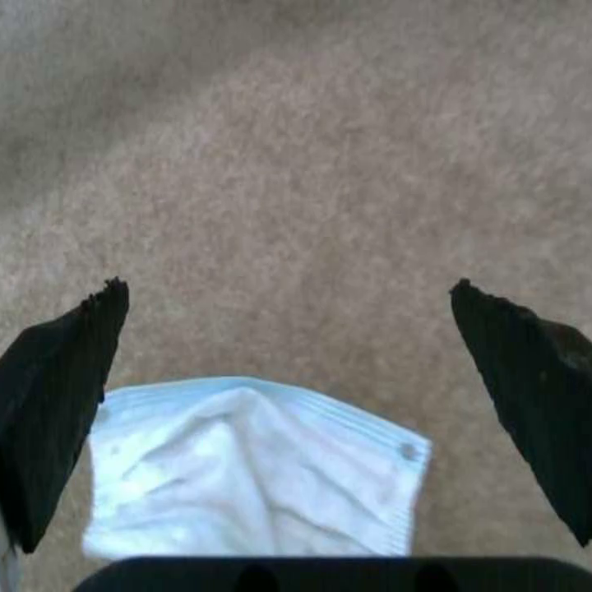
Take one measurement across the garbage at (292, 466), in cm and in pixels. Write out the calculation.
Real span ≈ 16.9 cm
Opposite edges: (92, 469), (428, 464)
Span in pixels = sqrt((428 - 92)^2 + (469 - 464)^2) = 336 px
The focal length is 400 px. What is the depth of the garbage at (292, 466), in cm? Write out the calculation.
Distance = focal length * real span / span in pixels = 400 * 16.9 / 336 = 20.1 cm
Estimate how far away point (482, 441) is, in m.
0.20
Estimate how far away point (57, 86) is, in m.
0.35
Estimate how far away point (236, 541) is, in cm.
18.0
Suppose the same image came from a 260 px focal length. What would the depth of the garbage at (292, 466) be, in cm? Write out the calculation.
Distance = focal length * real span / span in pixels = 260 * 16.9 / 336 = 13.1 cm
